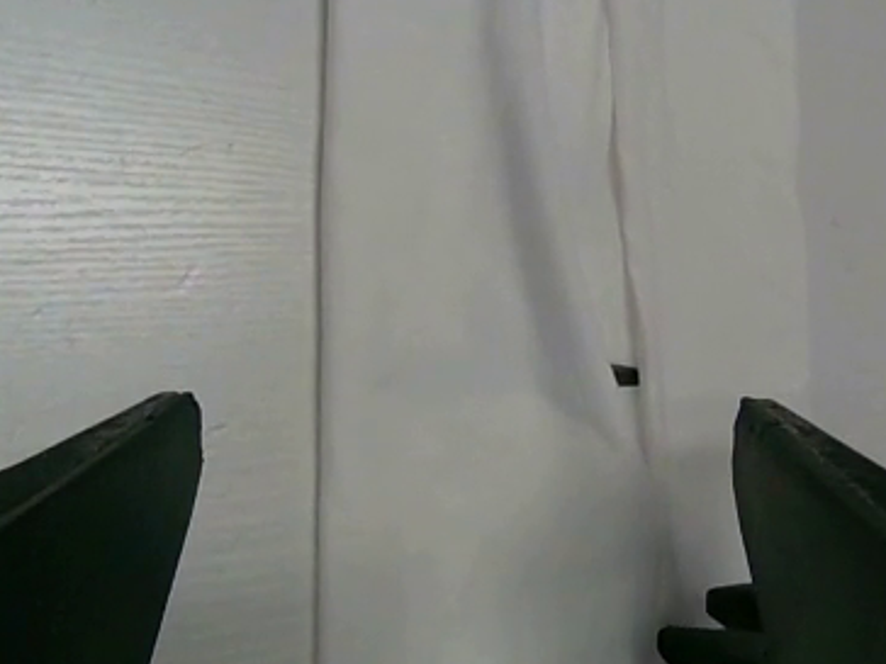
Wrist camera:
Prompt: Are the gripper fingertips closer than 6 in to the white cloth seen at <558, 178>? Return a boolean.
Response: false

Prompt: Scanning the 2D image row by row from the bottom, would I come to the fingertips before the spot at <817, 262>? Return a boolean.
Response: true

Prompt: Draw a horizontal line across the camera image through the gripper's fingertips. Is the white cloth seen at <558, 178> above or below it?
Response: above

